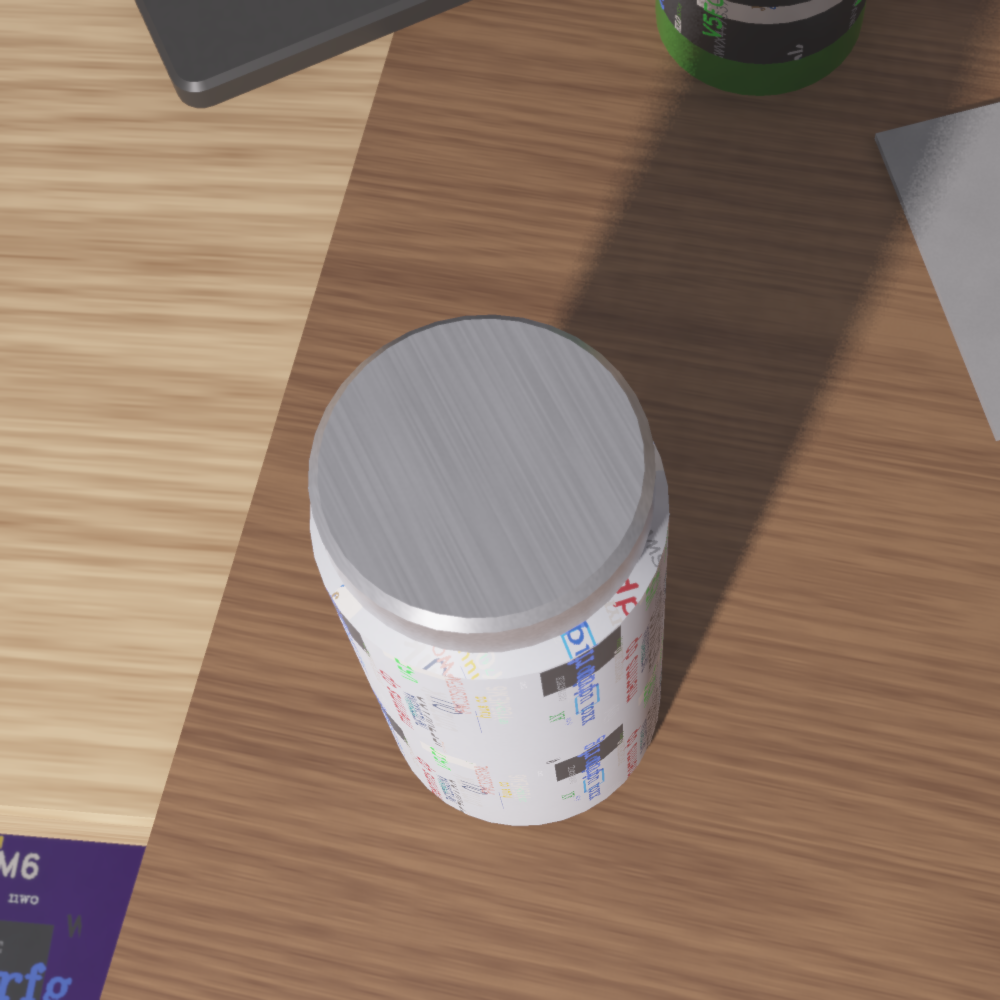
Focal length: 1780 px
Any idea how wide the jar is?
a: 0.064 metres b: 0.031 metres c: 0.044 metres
a

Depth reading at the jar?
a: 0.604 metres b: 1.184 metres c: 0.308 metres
c

